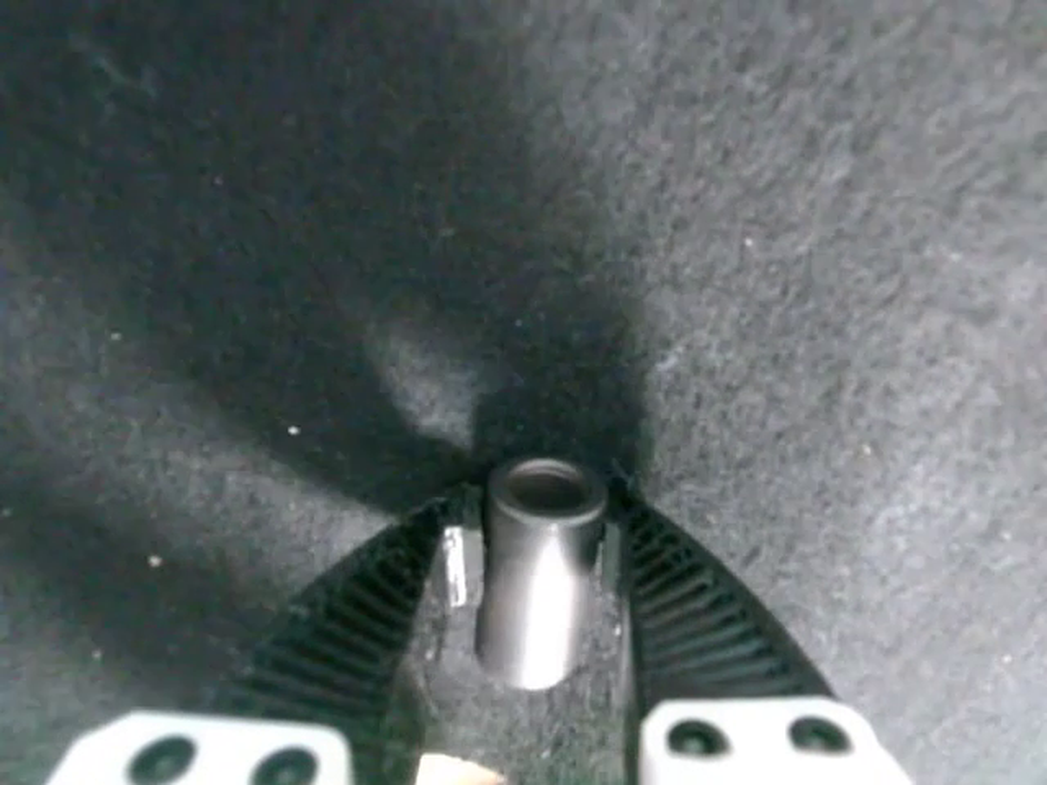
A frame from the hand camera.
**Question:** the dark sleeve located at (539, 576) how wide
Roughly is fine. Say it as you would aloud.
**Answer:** seventeen millimetres

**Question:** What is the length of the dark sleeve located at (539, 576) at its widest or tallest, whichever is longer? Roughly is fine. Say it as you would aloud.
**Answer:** forty-one millimetres

